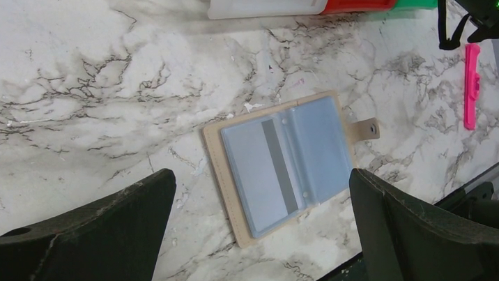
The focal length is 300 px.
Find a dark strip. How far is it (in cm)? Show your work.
Location: (267, 123)
Edges: (267, 120), (293, 212)
Size in pixels = √((293 - 267)² + (212 - 120)²) = 96 px
Physical size ≈ 8.5 cm
Depth = focal length × physical size / size in pixels = 300 × 8.5 / 96 = 26.6 cm
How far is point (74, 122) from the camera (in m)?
0.189
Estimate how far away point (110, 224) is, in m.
0.090
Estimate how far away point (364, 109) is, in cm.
35.7
